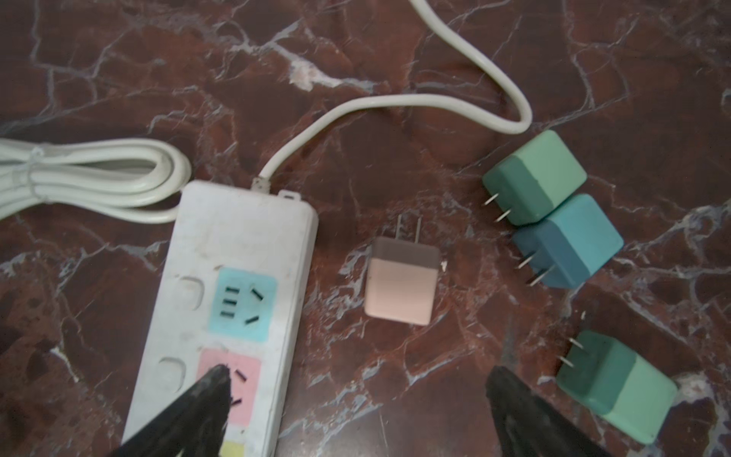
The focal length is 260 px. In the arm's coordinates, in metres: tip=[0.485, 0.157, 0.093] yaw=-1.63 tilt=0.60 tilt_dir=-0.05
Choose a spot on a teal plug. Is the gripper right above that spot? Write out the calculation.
Teal plug: pixel (607, 378)
Spot straight below the gripper: (353, 326)
Error right in the image: about 0.151 m
Error up in the image: about -0.023 m
Image right, in the arm's axes = (cos(yaw), sin(yaw)) = (cos(-1.63), sin(-1.63)) = (-0.059, -0.998)
Image up, in the arm's axes = (-sin(yaw), cos(yaw)) = (0.998, -0.059)
Move = error right * image right + error up * image up = 0.151 * (-0.059, -0.998) + (-0.023) * (0.998, -0.059) = (-0.032, -0.149) m
Target = tip + move = (0.485, 0.157) + (-0.032, -0.149) = (0.453, 0.008) m
Distance to move = sqrt((-0.032)^2 + (-0.149)^2) = 0.152 m
Lined up (within 0.02 m)? 0.152 >= 0.02, so no
